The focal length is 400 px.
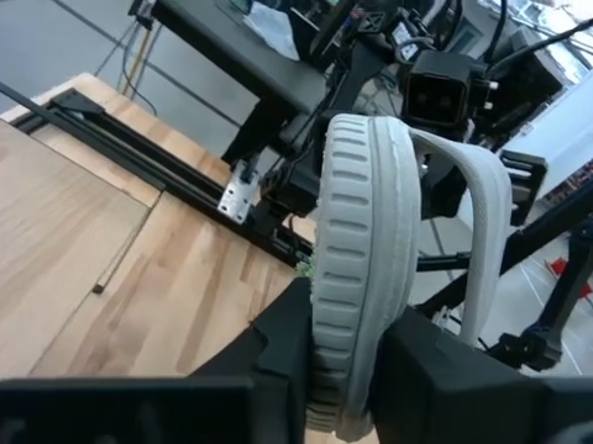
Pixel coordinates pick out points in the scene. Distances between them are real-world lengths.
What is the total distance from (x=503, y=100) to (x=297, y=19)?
2.793 ft

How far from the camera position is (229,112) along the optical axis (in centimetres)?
285.8

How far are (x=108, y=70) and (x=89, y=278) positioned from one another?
2.383 metres

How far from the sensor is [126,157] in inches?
24.39

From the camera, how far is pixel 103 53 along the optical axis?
7.875 feet

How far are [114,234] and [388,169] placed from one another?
0.315 meters

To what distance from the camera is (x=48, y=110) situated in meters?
0.583

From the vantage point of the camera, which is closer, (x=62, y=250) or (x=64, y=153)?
(x=62, y=250)

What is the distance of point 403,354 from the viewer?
0.067m

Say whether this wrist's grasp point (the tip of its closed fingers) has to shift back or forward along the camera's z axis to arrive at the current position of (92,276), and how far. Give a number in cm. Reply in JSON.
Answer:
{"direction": "forward", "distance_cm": 19.3}

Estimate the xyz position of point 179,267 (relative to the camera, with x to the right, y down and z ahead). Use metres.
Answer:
(-0.163, 0.063, 0.556)

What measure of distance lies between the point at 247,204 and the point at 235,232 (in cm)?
6.3

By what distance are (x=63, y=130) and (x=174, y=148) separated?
0.619 ft

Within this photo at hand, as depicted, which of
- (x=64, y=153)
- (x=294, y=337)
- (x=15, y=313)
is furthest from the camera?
(x=64, y=153)

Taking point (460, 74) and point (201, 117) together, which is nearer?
point (460, 74)

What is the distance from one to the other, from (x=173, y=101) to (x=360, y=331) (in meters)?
2.675

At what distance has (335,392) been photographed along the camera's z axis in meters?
0.084

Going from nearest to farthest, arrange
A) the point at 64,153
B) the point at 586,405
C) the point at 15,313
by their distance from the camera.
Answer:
the point at 586,405 < the point at 15,313 < the point at 64,153

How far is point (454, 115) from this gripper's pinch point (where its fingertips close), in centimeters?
26.4

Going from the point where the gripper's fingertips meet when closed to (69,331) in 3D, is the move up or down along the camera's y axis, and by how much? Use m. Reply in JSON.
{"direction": "down", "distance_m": 0.093}

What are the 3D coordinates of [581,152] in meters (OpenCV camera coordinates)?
(2.692, -0.660, 3.748)

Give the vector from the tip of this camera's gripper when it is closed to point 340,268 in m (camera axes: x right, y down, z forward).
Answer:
(-0.002, -0.011, -0.032)

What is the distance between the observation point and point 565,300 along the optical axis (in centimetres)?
80.8

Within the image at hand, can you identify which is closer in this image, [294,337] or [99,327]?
[294,337]

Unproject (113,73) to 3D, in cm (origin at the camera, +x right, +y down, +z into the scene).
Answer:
(-106.9, -86.7, 232.1)

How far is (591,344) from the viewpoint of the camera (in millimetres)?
4013

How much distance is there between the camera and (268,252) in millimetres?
695
